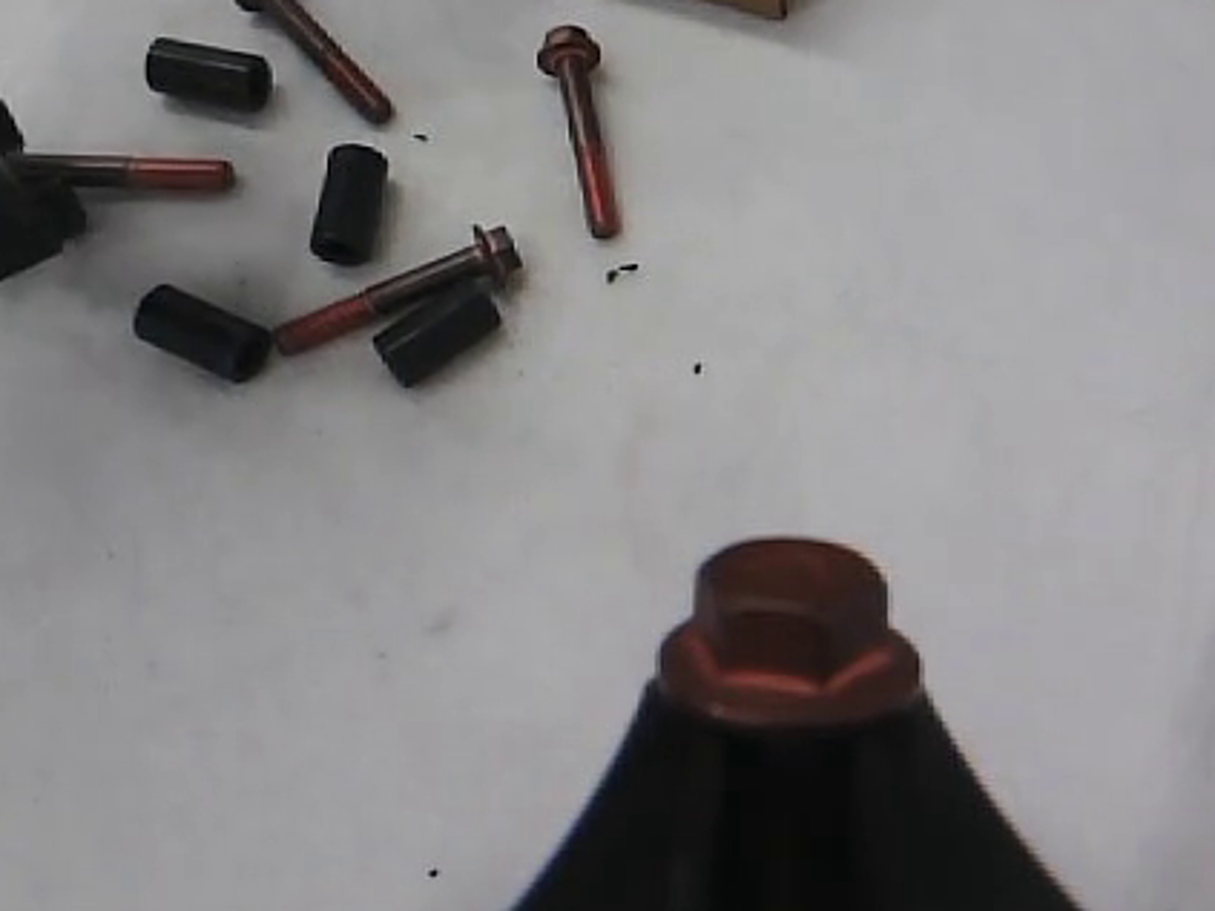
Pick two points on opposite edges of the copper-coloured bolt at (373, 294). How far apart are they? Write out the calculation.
Real span ~ 7.2 cm
Edges: (276, 328), (515, 247)
Span in the image = sqrt((515 - 276)**2 + (328 - 247)**2) = 252 px
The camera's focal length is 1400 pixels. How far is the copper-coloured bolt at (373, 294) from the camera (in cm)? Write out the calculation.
Depth = focal length * real span / span in the image = 1400 * 7.2 / 252 = 40.0 cm
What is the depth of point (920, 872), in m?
0.08
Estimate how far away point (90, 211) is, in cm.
42.9
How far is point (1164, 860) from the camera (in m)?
0.35
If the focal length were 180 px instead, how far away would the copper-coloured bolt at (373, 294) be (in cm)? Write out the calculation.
Depth = focal length * real span / span in the image = 180 * 7.2 / 252 = 5.1 cm
